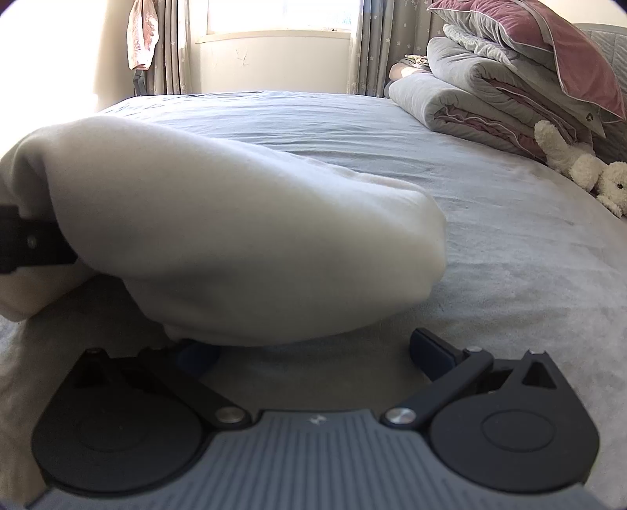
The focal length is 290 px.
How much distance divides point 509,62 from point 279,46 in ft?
6.84

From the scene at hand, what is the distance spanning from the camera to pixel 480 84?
0.52 m

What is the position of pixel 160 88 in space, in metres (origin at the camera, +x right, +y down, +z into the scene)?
(-1.311, -1.454, 1.890)

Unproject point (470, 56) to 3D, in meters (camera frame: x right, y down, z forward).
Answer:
(0.475, -0.624, 0.634)

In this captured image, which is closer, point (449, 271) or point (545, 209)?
point (449, 271)

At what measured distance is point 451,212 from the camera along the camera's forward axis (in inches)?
10.43

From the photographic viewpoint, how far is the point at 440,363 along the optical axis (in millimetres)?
95

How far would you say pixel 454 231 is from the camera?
0.23m

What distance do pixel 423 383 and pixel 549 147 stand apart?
2.309 ft

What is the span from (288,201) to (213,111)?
0.79m

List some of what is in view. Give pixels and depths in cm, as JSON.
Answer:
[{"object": "sheet", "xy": [509, 255], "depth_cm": 20.9}]

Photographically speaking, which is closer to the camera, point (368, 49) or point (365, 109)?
point (365, 109)

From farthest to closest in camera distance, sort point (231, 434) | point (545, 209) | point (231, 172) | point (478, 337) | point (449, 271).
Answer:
1. point (545, 209)
2. point (449, 271)
3. point (478, 337)
4. point (231, 172)
5. point (231, 434)

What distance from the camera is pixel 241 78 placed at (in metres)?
2.05

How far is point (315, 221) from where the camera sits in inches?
3.42

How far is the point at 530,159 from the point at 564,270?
22.13 inches

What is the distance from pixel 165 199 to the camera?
0.229ft

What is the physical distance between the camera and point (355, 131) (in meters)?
0.52
